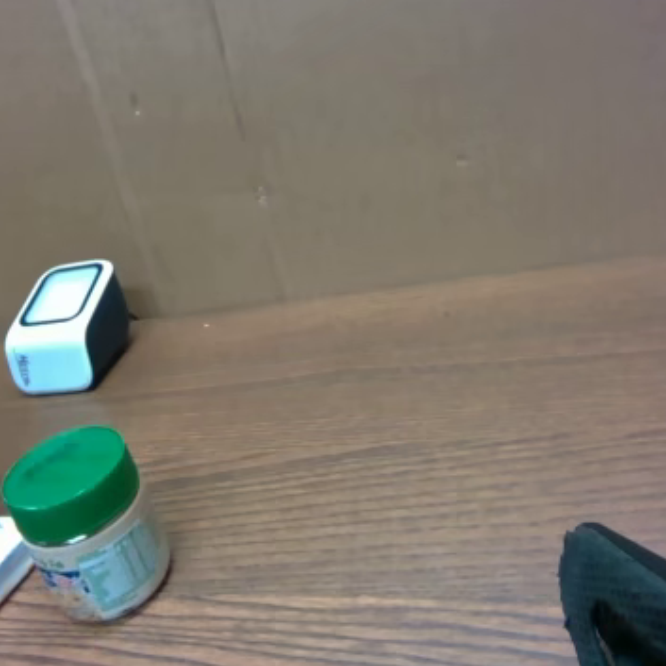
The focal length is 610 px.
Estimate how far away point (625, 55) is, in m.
0.495
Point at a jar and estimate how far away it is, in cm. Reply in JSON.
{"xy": [76, 499], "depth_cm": 29.1}
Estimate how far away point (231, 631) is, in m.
0.302
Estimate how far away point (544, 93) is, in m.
0.520
